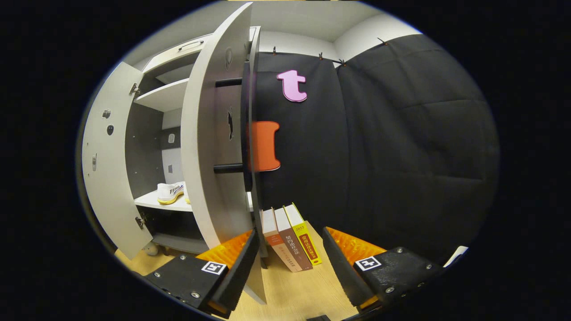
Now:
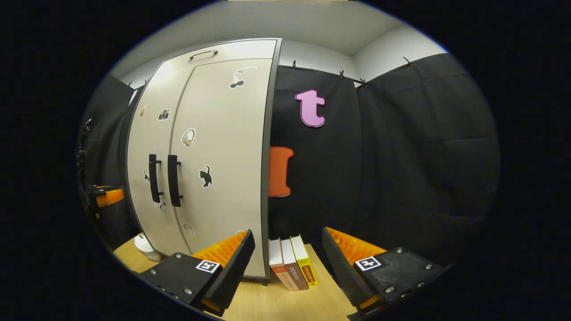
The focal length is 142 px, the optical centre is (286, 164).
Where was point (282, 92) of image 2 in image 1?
[264, 73]
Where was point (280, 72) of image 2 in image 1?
[261, 57]
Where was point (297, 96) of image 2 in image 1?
[278, 76]
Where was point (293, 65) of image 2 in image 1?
[274, 50]
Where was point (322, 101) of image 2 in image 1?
[303, 79]
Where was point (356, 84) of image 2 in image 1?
[335, 64]
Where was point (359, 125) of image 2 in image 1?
[342, 99]
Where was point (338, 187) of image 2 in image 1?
[327, 161]
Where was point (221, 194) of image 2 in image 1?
hidden
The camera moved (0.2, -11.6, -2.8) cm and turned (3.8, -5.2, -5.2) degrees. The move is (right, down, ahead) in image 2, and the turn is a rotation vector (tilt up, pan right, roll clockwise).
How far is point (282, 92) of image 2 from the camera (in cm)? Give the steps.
Match in image 1: (264, 73)
Lens distortion: too large to triangulate
Depth ~ 85.6 cm
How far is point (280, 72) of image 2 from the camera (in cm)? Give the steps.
Match in image 1: (261, 57)
Lens distortion: too large to triangulate
Depth ~ 85.6 cm
